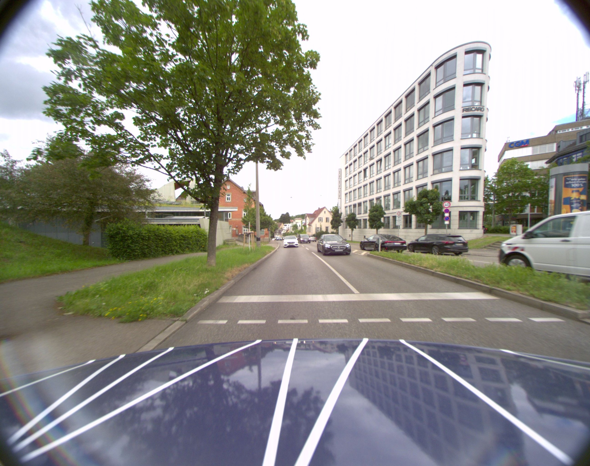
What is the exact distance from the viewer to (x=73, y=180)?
30.4 feet

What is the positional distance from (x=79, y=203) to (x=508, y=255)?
13.8 m

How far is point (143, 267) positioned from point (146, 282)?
4.18 metres

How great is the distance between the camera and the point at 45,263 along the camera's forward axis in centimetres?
821

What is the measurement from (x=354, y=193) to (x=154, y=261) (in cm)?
4505

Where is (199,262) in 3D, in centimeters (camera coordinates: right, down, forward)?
(-429, 121, 923)

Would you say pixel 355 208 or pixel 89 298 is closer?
pixel 89 298

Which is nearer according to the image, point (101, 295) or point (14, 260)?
point (101, 295)

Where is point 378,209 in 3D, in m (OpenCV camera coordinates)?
(13.01, -4.02, 32.73)

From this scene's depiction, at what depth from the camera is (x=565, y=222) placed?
53.7 inches

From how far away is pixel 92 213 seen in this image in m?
10.5

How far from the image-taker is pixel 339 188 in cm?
5715

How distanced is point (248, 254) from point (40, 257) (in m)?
9.05

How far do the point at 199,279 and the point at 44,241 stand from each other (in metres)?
9.45

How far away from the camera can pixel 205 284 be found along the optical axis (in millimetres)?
6265

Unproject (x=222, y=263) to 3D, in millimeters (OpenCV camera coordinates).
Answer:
(-3451, 1325, 9721)

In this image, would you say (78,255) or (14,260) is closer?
(14,260)

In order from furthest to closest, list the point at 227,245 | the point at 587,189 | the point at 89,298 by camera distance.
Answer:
1. the point at 227,245
2. the point at 89,298
3. the point at 587,189

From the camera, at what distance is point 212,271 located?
25.4 feet

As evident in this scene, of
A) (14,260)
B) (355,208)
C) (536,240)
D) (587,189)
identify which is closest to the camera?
(587,189)

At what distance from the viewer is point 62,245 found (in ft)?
34.1

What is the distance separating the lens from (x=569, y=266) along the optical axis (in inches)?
50.8

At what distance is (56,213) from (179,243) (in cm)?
598
